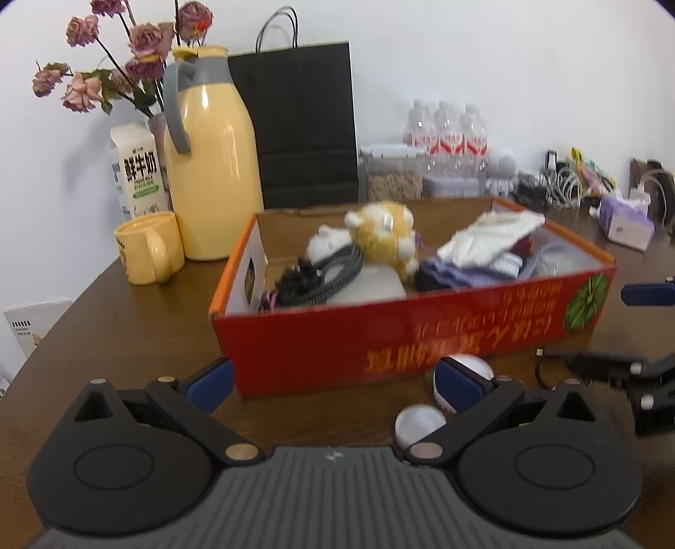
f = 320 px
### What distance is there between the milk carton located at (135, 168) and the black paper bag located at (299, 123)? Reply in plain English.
Straight line: 291mm.

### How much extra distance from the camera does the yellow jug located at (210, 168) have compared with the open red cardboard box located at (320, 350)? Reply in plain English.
The yellow jug located at (210, 168) sits 190mm further back.

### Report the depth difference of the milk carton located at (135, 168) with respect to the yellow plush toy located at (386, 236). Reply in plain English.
166mm more distance.

